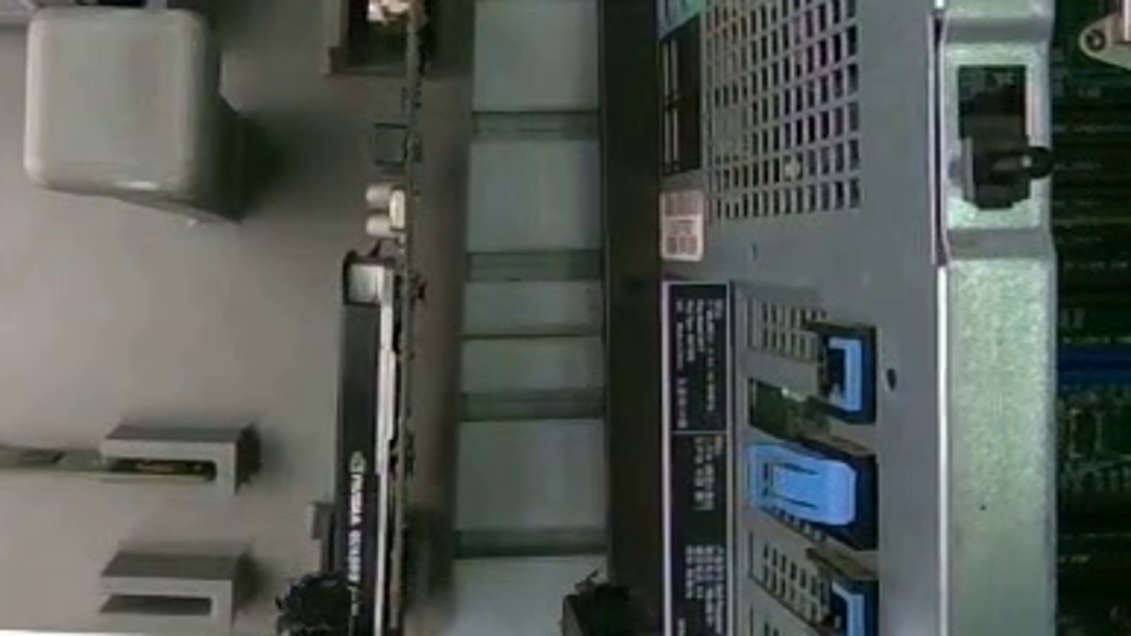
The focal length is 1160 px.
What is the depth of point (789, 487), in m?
0.201
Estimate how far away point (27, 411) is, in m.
0.321
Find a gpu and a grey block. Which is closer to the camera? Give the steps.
Gpu: pixel (382, 364), depth: about 24.8 cm
Grey block: pixel (130, 101), depth: about 18.1 cm
Comparison: 18.1 < 24.8
Answer: grey block
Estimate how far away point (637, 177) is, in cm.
31.3
